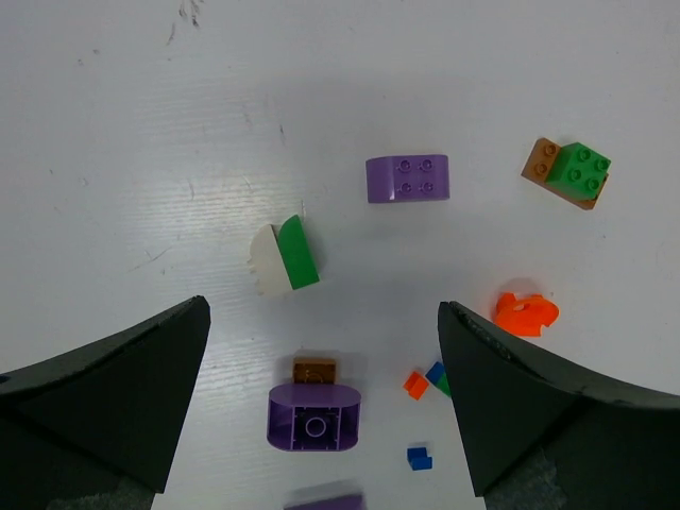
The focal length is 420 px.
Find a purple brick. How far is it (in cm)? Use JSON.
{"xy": [395, 177], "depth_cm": 29.5}
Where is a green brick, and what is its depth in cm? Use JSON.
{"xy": [577, 174], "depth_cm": 30.2}
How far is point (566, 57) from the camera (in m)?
0.324
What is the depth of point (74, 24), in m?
0.281
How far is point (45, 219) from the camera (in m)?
0.288
